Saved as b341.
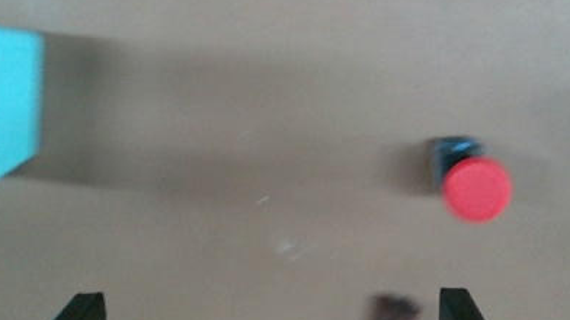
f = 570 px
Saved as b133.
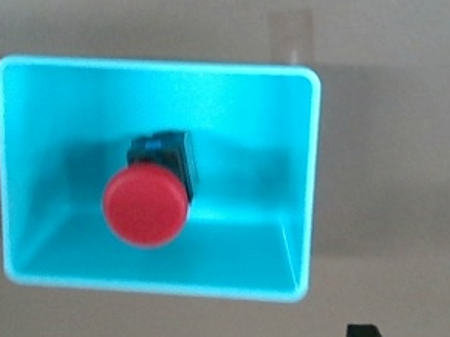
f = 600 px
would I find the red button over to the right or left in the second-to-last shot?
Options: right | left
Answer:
right
